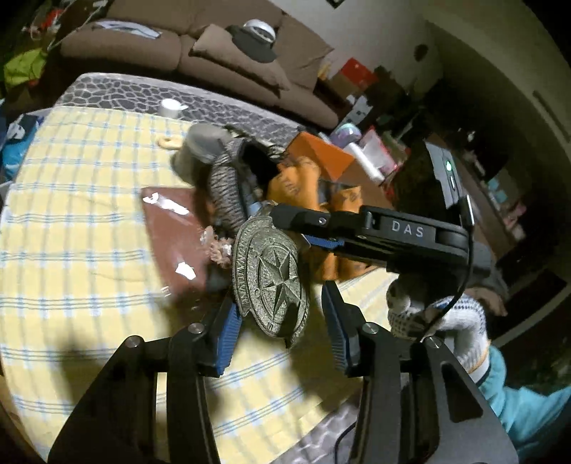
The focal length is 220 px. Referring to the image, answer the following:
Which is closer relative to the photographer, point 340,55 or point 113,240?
point 113,240

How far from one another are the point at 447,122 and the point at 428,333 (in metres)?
3.871

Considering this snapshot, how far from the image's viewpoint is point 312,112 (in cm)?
132.3

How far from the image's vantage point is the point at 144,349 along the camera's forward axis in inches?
2.38

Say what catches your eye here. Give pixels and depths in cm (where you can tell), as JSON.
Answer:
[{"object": "orange box", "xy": [321, 154]}, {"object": "grey cup", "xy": [200, 150], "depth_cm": 24.3}, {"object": "white cap", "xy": [170, 107], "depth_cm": 31.7}, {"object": "yellow checked tablecloth", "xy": [79, 221]}, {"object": "round grey metal disc", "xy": [271, 278], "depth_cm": 11.8}]

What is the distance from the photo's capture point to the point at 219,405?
0.479 feet

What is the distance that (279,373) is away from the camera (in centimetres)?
20.3

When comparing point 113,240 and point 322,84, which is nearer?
point 113,240

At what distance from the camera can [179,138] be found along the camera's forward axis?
0.313 metres

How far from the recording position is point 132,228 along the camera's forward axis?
19.3 centimetres

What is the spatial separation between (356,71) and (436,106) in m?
1.943

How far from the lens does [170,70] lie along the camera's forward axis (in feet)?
2.183

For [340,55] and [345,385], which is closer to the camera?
[345,385]

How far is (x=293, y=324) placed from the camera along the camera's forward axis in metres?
0.115

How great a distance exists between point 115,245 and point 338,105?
5.982 ft

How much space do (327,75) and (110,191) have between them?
2.297 metres

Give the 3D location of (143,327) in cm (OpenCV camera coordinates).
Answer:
(-12.3, 8.4, 15.1)

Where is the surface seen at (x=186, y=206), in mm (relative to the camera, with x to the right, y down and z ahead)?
(-117, -29, 246)
